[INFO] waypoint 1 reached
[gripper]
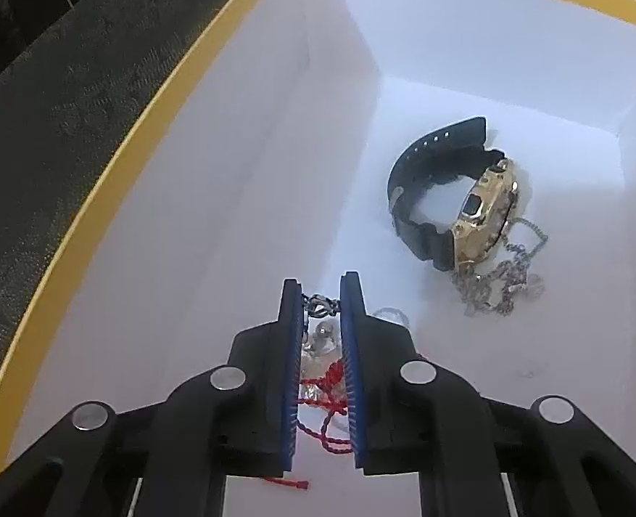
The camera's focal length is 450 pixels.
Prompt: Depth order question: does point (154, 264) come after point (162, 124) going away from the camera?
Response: yes

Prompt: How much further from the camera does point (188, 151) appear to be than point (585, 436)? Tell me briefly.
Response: Estimated 4.1 inches.

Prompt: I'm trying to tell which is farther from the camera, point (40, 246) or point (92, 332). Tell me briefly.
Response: The farther one is point (40, 246).

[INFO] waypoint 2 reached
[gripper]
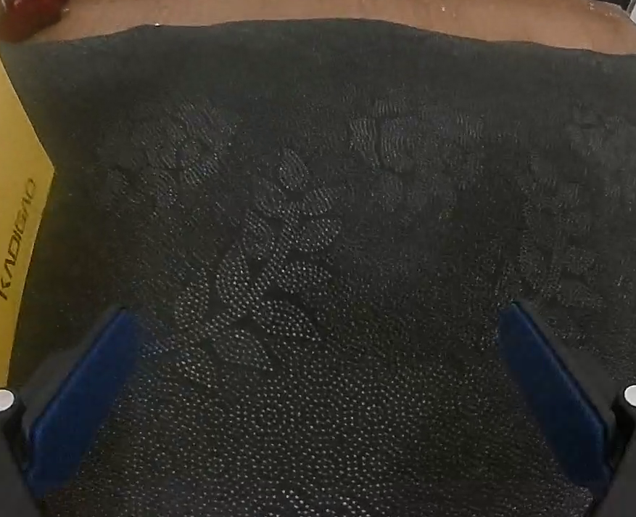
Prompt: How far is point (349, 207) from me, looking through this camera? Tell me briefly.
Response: Around 9.7 inches.

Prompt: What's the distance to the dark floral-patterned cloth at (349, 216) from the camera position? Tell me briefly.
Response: About 9.6 inches.

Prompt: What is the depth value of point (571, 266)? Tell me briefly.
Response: Estimated at 9.1 inches.

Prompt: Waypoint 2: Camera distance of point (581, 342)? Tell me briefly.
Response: Somewhere near 8.2 inches.

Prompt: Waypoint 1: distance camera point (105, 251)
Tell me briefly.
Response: About 5.2 inches.

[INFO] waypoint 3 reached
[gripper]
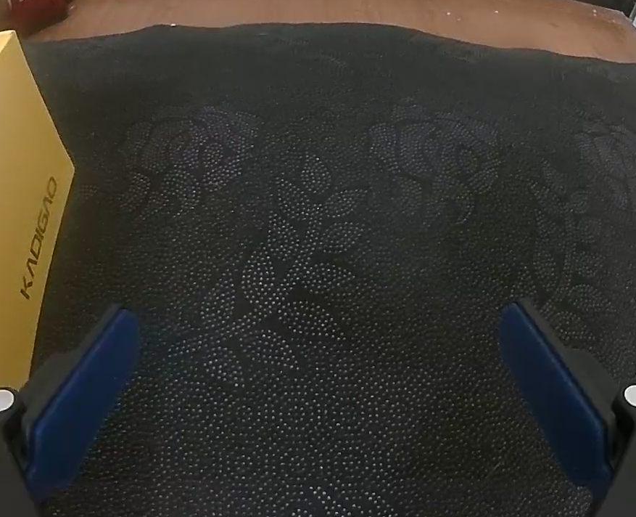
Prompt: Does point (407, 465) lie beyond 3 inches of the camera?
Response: yes

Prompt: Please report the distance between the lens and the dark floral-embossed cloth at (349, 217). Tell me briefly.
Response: The depth is 9.8 inches.

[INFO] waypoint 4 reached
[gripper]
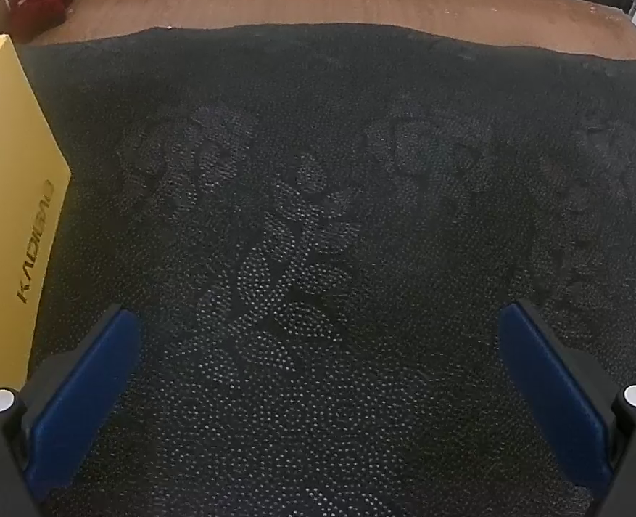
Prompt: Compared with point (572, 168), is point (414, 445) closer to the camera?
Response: yes

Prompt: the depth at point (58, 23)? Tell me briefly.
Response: Roughly 42.4 inches from the viewpoint.

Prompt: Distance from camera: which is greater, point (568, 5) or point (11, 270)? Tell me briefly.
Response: That would be point (568, 5).

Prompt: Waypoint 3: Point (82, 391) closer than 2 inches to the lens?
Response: no

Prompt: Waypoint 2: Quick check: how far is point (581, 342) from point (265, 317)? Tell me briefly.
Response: It's about 6.6 inches.

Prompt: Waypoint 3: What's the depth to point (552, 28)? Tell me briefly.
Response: It's about 46.9 inches away.

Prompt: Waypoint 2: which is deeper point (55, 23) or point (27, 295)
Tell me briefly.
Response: My answer is point (55, 23).

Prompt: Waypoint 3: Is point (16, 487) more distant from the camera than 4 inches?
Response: no

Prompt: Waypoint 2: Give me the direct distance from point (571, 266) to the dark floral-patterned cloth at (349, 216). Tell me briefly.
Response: They're about 5.3 inches apart.

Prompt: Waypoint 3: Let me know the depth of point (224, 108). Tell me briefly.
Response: Roughly 11.2 inches from the viewpoint.

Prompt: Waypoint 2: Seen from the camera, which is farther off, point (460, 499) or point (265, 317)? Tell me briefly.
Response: Point (265, 317) is further away.

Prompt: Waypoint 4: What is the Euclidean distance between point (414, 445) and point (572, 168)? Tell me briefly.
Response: Somewhere around 8.6 inches.

